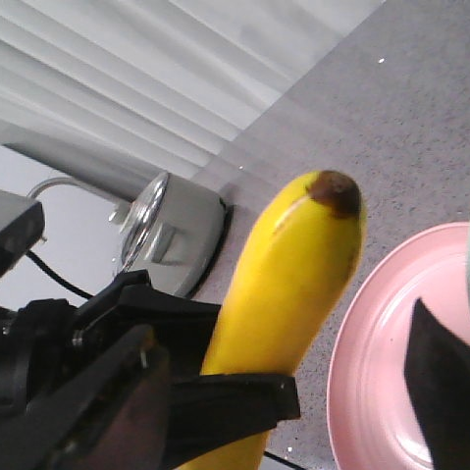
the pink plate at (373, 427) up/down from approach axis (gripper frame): down 19.5 cm
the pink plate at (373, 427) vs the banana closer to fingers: banana
